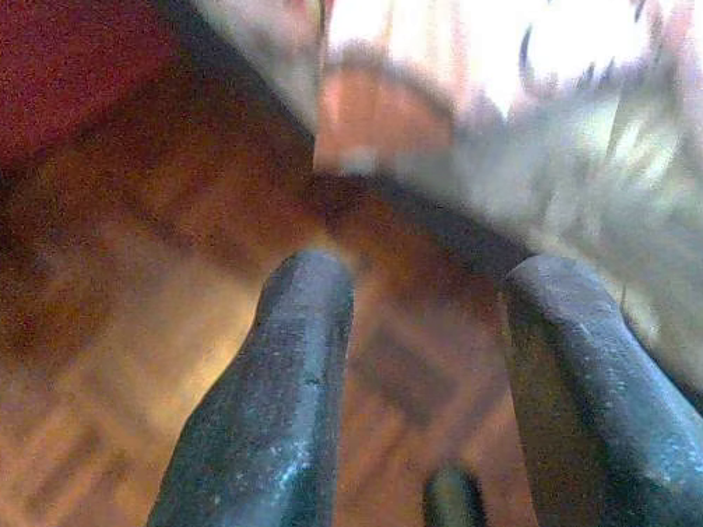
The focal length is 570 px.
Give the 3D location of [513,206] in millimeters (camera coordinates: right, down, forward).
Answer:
(107, -38, 364)

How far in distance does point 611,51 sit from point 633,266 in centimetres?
15.7

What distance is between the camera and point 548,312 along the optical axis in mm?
78

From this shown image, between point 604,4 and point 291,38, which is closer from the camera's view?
point 604,4

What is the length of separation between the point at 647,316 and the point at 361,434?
1.259 ft

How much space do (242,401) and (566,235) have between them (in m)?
0.343

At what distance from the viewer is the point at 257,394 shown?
2.46 inches

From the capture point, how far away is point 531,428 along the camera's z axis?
85 millimetres

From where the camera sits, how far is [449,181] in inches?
14.81

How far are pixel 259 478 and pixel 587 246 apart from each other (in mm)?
349

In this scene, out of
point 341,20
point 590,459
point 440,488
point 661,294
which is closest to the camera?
point 590,459

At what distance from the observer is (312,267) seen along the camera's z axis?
0.311ft

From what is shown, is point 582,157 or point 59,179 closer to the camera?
point 582,157

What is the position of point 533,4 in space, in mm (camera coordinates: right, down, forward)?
(76, -109, 229)

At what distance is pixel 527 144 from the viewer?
0.294 m

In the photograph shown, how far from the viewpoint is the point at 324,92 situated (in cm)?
29.3

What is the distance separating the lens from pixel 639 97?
0.247 metres

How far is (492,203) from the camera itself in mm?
373

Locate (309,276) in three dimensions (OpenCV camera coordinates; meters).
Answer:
(-0.007, 0.002, 0.091)

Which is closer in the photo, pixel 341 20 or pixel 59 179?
pixel 341 20

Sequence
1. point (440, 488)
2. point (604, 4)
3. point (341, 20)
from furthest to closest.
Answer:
point (440, 488)
point (341, 20)
point (604, 4)

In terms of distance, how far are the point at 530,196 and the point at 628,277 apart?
0.278 feet

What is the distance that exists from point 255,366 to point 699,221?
0.271 m
